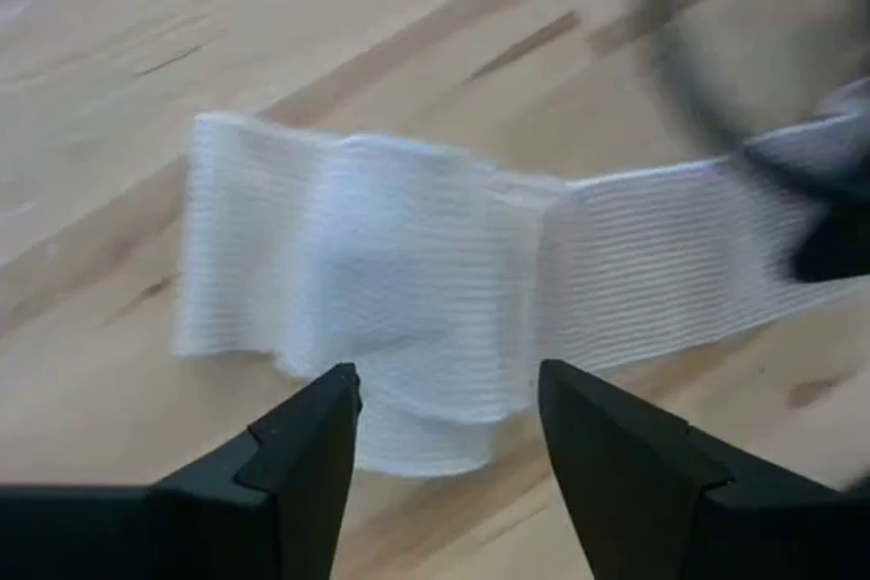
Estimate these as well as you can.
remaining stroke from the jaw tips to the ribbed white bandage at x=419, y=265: 7 centimetres
